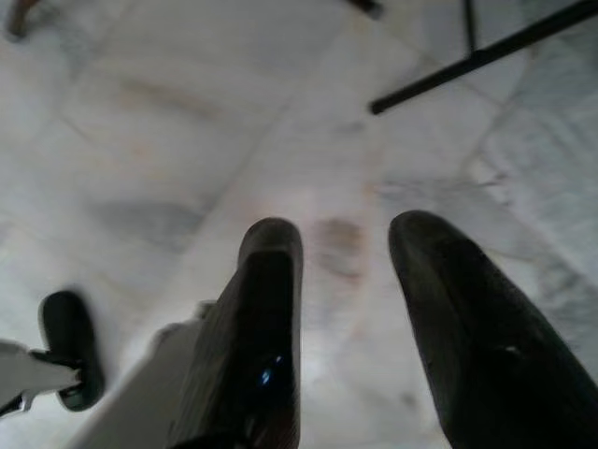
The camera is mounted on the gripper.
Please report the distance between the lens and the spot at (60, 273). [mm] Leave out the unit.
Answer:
640
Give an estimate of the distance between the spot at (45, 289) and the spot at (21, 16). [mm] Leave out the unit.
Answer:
439
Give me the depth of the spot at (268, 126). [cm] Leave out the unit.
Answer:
65.0
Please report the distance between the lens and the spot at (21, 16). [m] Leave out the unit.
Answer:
0.589
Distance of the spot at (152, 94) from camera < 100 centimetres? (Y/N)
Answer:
Y
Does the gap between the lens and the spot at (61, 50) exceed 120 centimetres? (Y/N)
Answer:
N
